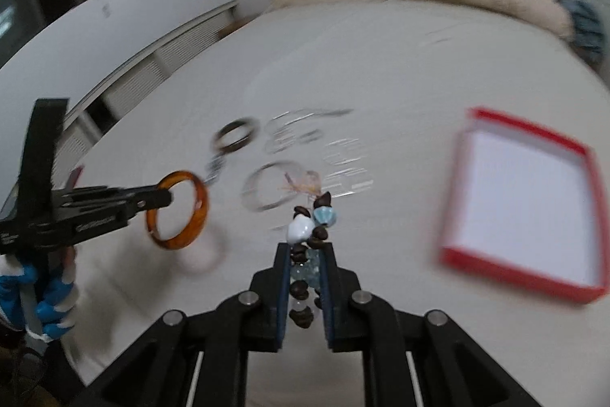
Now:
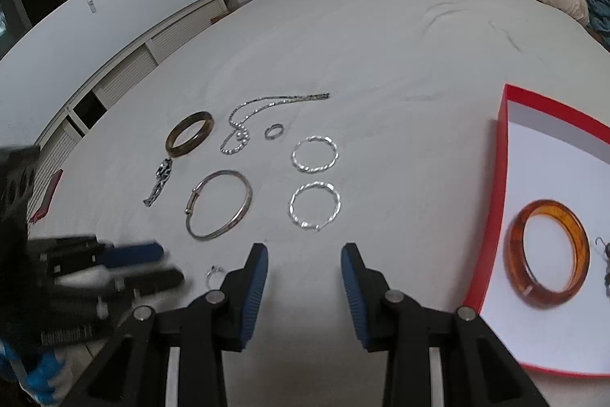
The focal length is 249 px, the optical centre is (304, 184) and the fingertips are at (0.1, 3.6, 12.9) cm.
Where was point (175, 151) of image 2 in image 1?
[226, 149]
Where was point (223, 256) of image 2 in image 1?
[276, 223]
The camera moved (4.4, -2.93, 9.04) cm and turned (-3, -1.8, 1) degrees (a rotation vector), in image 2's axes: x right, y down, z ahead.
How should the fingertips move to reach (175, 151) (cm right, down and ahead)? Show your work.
Match in image 1: (226, 149)
Lens distortion: too large to triangulate
Depth by eye ≈ 27.4 cm
Right of the camera ≈ -15.8 cm
Down from the camera ≈ -4.1 cm
Offset = (right, down, depth) - fingertips = (-15.8, -4.1, 27.4) - (0.1, 3.6, 12.9) = (-15.9, -7.7, 14.5) cm
Would closing now pinch that exact spot? no
